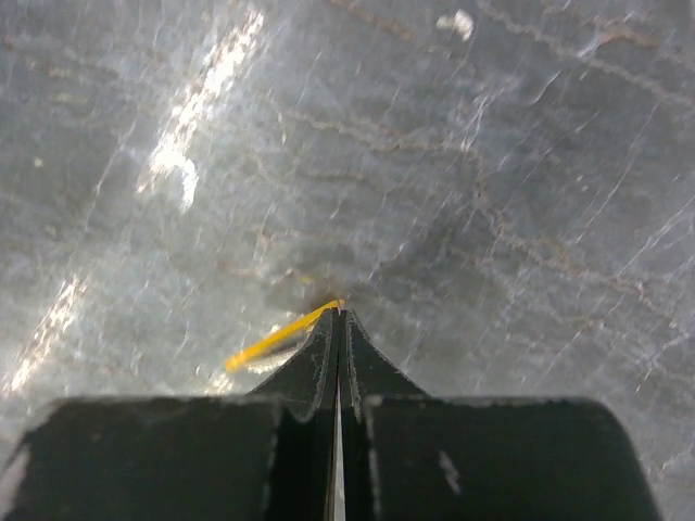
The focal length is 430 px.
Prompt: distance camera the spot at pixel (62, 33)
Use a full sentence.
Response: The spot at pixel (62, 33) has a depth from the camera of 13.8 cm.

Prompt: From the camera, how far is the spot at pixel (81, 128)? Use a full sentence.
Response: The depth of the spot at pixel (81, 128) is 14.9 cm.

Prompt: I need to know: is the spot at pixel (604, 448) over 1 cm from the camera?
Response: yes

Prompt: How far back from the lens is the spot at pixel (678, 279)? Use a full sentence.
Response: Looking through the camera, the spot at pixel (678, 279) is about 15.4 cm away.

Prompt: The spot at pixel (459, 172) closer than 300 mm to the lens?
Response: yes

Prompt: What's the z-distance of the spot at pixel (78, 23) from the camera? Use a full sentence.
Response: From the viewpoint of this photo, the spot at pixel (78, 23) is 13.6 cm away.

